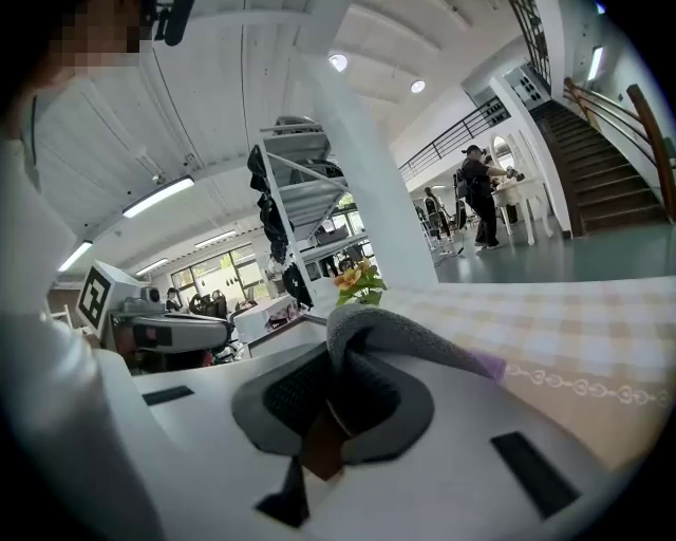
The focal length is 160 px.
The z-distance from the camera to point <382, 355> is 0.082 metres.
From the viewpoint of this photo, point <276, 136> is 0.879 metres away.
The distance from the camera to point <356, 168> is 0.810 metres.
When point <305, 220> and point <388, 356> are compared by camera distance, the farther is point <305, 220>.
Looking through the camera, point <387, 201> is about 0.783 metres away.
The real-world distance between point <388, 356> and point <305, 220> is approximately 1.733 metres.
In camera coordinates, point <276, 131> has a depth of 0.887 metres.
